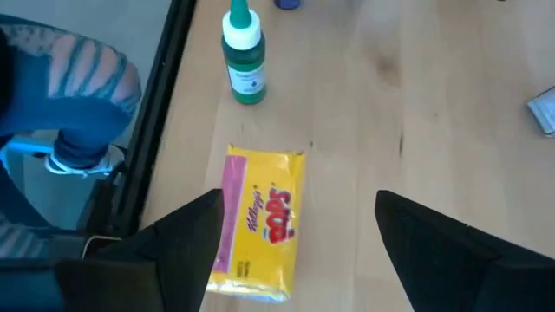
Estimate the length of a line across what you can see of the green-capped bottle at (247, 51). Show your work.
Real size ~ 3.2 cm
Opposite edges: (224, 52), (265, 51)
Size in pixels = sqrt((265 - 224)**2 + (52 - 51)**2) = 41 px
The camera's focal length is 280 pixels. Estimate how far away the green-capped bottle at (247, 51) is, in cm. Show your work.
Distance from the camera = focal length * real size / size in pixels = 280 * 3.2 / 41 = 21.9 cm
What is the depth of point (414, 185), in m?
0.263
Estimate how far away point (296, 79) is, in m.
0.297
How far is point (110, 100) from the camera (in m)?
0.601
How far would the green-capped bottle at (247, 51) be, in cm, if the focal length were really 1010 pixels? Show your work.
Distance from the camera = focal length * real size / size in pixels = 1010 * 3.2 / 41 = 78.8 cm
